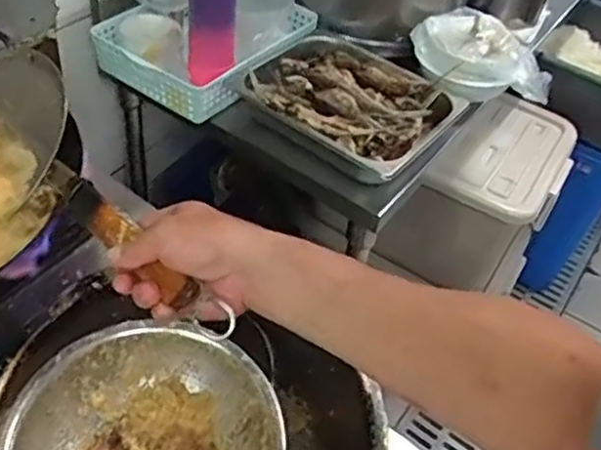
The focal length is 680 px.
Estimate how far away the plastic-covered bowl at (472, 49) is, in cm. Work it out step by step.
Edges: (446, 12), (544, 104)
True size ≈ 23.8 cm
Size in the image = √((544 - 446)² + (104 - 12)²) = 134 px
Distance = focal length × true size / size in the image = 680 × 23.8 / 134 = 120.8 cm
